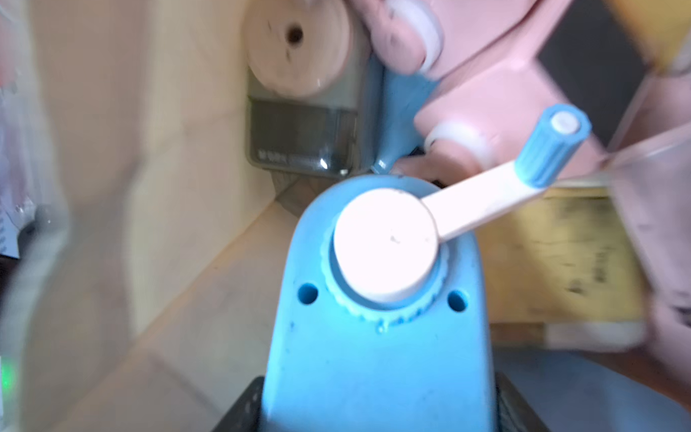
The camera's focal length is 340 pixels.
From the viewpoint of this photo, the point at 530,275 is 5.1 inches away.
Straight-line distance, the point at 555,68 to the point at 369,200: 3.2 inches.
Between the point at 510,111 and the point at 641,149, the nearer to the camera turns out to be the point at 641,149.
